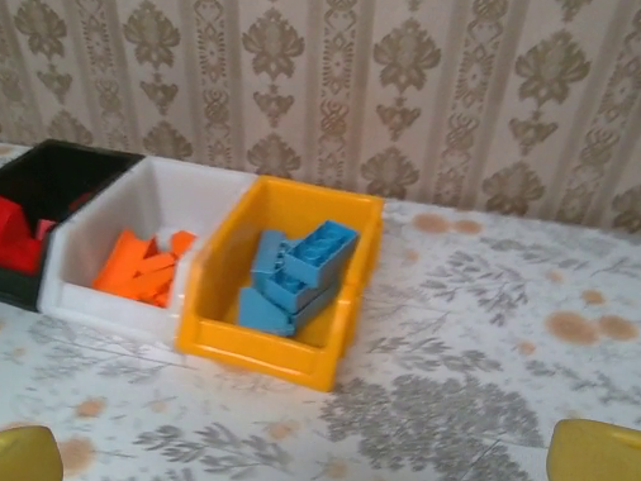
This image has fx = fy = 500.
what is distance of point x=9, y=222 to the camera The camera is 0.428 meters from point x=9, y=222.
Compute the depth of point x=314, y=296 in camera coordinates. About 0.400 meters from the camera.
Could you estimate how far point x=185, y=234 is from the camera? I'd estimate 0.457 meters.
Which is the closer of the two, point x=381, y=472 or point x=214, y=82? That would be point x=381, y=472.
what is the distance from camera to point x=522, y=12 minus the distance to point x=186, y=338 Around 0.121 meters, I think.
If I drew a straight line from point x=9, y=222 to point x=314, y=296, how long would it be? Straight line: 0.282 meters.
